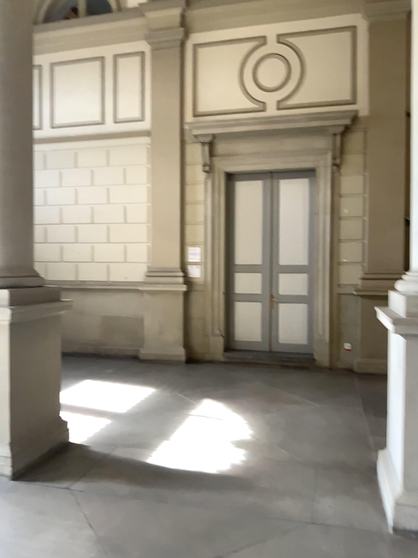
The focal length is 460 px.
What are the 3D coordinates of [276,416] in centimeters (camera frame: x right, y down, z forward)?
(73, 152, 494)

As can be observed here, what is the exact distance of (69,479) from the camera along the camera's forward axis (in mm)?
3543

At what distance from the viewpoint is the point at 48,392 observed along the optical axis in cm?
411

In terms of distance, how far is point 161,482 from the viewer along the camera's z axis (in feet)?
11.5

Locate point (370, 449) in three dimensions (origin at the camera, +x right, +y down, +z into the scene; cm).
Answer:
(143, 156, 411)

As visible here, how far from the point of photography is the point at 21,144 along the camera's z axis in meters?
3.88

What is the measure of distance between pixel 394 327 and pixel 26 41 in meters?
3.67

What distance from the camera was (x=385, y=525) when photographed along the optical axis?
2.92 meters

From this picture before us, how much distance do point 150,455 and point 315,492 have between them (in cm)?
143

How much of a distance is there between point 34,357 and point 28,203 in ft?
4.27

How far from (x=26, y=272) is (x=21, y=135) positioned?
115 centimetres

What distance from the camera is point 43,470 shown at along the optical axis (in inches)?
145

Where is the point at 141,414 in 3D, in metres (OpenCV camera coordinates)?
(-0.71, 1.51, 4.98)

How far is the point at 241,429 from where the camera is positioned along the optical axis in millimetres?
4609

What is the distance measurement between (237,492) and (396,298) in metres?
1.79

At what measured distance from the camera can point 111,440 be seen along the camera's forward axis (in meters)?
4.32

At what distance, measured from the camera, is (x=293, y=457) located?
13.0 feet
